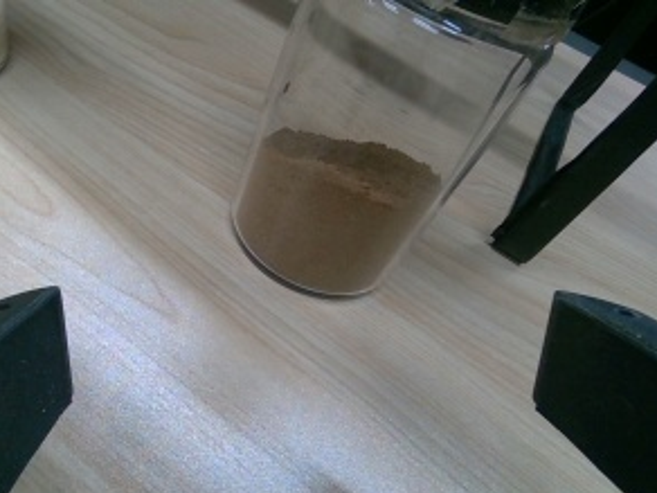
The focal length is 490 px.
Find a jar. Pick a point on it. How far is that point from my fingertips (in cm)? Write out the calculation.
Where the fingertips would meet: at (296, 298), depth ≈ 11.2 cm
Jar: at (403, 77), depth ≈ 10.3 cm
Forward = object depth − fingertip depth = 10.3 − 11.2 = -0.9 cm
Right of the fingertips ≈ 2.2 cm
Down from the fingertips ≈ -4.7 cm
Total distance = √(forward² + right² + down²) = √((-0.9)² + 2.2² + (-4.7)²) = 5.3 cm
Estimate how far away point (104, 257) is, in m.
0.138
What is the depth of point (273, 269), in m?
0.149
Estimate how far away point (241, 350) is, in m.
0.131
